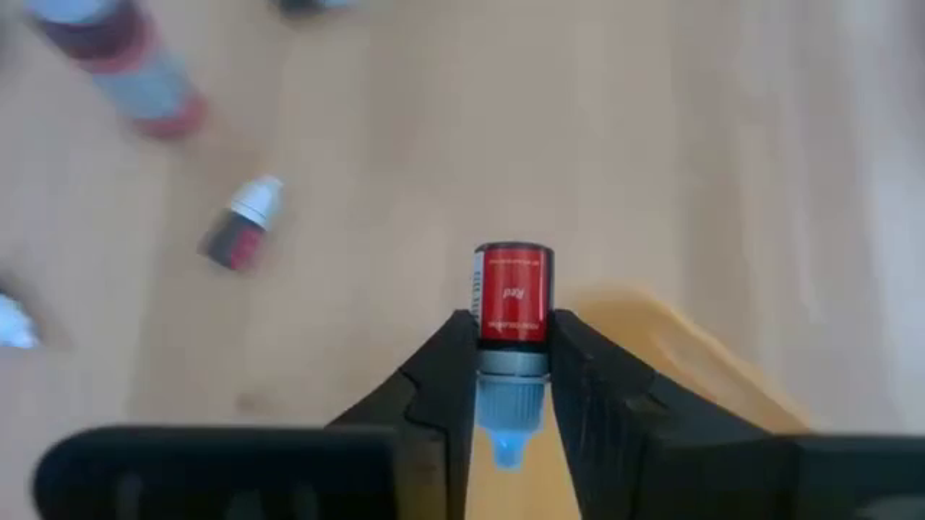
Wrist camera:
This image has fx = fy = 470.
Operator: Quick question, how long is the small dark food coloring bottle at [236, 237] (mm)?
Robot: Somewhere around 47 millimetres.
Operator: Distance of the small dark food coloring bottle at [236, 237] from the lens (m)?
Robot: The small dark food coloring bottle at [236, 237] sits about 0.217 metres away.
